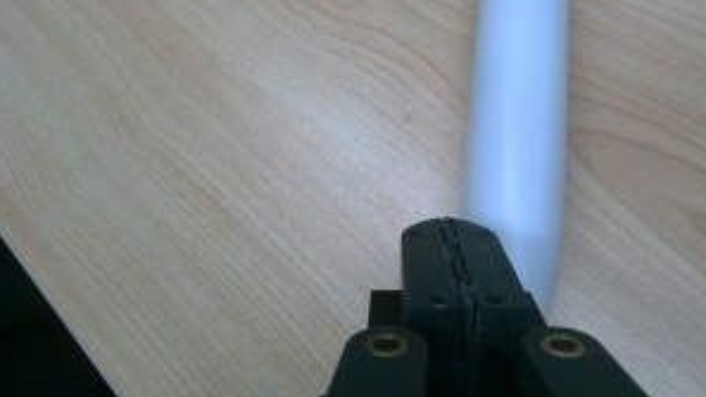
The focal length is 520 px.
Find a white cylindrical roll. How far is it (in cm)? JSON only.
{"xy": [514, 184], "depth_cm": 12.6}
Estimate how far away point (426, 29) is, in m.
0.163
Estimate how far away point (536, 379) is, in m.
0.067
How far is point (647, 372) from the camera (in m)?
0.118
